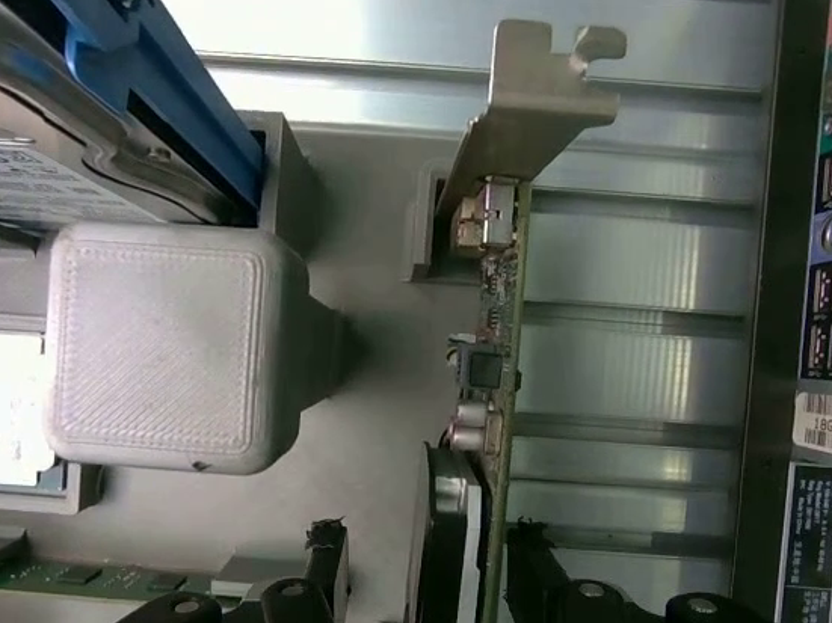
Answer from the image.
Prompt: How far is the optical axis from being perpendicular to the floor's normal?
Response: 86°

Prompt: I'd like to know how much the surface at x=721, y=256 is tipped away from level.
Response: 0°

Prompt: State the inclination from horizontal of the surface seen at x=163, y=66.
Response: 89°

